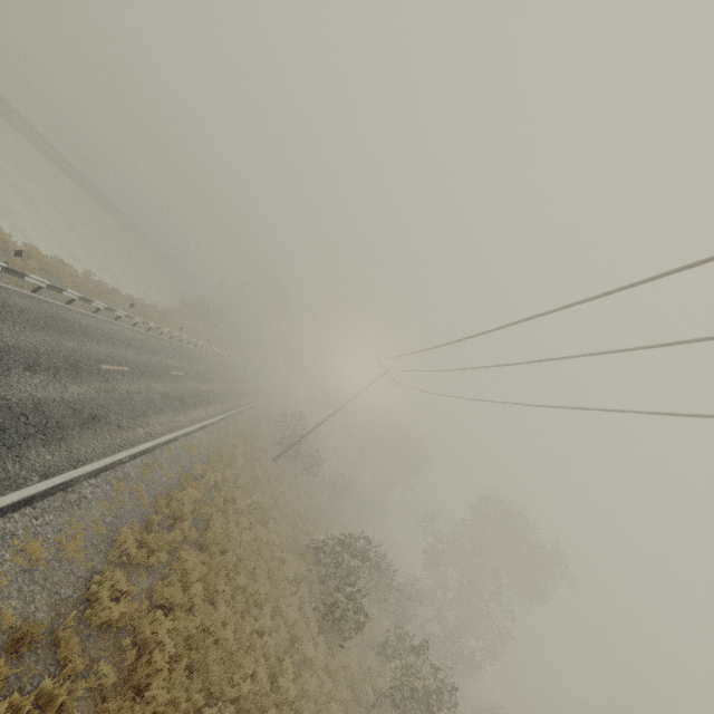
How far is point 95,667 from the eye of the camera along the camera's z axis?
6059 millimetres

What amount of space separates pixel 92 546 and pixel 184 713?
12.9 ft

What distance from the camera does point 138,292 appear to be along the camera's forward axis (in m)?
32.6

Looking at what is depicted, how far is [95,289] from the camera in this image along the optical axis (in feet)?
62.5

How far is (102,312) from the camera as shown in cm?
1917

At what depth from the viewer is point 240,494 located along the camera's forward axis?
16641 millimetres

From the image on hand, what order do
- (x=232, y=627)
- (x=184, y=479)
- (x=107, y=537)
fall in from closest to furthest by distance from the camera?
(x=107, y=537) < (x=232, y=627) < (x=184, y=479)

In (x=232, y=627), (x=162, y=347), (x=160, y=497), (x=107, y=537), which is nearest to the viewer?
(x=107, y=537)

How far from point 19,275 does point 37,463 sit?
8.09 metres

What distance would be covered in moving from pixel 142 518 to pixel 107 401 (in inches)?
184

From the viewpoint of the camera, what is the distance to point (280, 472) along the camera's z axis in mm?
28094

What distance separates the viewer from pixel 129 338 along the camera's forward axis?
1931cm

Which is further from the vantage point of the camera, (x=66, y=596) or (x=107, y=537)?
(x=107, y=537)

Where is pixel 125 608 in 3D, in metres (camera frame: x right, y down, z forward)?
(-4.49, 4.88, 6.93)

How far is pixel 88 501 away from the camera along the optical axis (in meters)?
8.84

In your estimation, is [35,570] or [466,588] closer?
[35,570]

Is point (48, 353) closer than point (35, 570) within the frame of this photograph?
No

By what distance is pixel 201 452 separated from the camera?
1733 cm
